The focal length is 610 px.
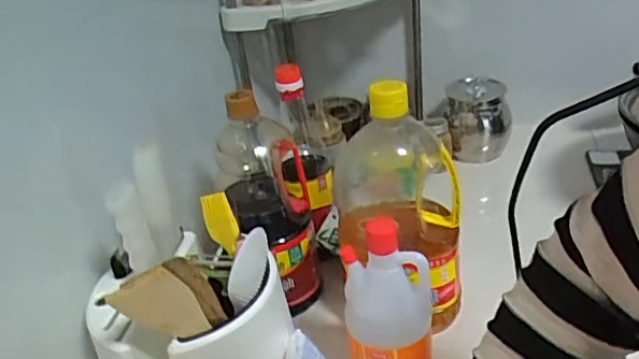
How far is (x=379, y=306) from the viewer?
591 millimetres

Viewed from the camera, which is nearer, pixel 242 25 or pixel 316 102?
pixel 242 25

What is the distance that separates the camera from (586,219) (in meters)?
0.347

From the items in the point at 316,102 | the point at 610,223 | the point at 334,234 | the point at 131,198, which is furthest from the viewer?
the point at 316,102

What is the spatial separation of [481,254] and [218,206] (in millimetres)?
732

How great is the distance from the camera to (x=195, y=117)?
3.719 ft

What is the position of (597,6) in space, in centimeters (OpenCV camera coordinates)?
(63.4, -39.4, 136.3)

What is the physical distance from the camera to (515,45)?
128.7 centimetres

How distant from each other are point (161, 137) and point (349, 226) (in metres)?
0.536

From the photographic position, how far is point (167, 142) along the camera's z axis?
1.147 meters

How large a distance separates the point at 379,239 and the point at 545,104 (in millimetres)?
947

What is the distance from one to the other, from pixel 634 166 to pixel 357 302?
324 millimetres

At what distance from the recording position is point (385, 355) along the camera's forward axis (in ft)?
1.951

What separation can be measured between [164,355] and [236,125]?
0.270 metres

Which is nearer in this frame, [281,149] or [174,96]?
[281,149]

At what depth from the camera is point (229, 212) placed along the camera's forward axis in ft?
1.985

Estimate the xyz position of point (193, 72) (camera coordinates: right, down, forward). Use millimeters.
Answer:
(-205, -174, 1024)

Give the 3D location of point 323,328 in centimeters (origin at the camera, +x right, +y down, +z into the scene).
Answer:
(0.5, 18.7, 76.7)

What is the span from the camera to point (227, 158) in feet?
2.467

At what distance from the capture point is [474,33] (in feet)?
3.967

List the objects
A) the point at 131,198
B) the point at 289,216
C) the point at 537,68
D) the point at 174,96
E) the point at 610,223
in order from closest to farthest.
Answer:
the point at 610,223 < the point at 131,198 < the point at 289,216 < the point at 174,96 < the point at 537,68

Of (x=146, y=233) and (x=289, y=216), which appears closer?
(x=146, y=233)

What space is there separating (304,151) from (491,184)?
0.450 meters
